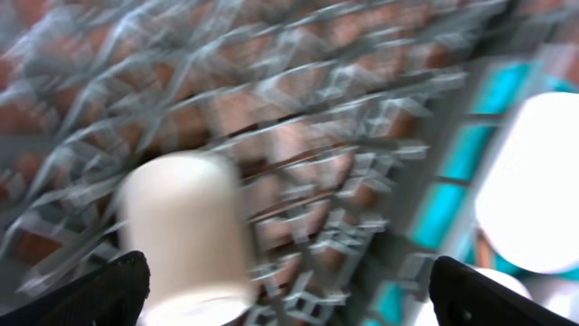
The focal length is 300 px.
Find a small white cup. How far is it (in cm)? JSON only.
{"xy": [185, 235], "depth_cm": 14.7}
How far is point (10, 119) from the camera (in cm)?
20.5
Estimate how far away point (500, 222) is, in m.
0.310
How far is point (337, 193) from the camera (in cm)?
26.8
